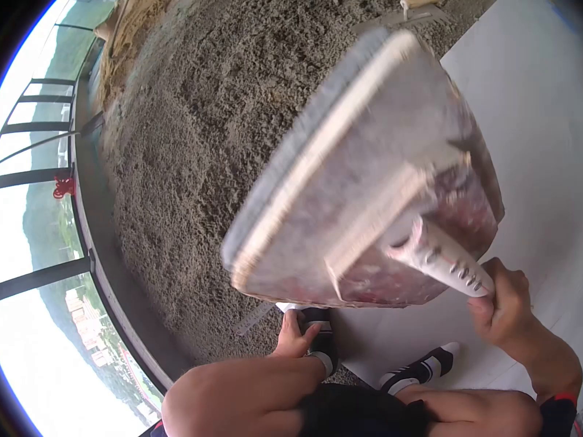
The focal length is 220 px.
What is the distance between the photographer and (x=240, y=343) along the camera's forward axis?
0.643 metres

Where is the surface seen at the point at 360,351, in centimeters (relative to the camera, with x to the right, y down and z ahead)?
(16.9, 33.9, 47.6)

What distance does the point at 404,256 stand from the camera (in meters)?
0.091

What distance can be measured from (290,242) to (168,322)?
0.967 m

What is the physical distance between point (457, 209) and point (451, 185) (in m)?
0.021

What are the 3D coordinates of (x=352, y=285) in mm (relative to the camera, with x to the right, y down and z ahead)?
(33, 36, 115)

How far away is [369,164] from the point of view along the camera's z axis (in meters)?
0.088

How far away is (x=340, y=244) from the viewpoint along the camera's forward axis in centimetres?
11.3

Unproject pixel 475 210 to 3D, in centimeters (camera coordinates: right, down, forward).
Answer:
(10.8, -0.6, 10.0)

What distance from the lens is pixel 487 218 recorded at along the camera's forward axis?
11.1cm

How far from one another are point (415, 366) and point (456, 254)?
0.486 m

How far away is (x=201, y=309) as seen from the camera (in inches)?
27.13

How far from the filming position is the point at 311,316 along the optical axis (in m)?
0.485

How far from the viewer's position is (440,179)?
0.079m

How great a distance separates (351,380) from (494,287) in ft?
1.774

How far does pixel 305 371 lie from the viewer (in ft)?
1.030

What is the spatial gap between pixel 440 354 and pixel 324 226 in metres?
0.533
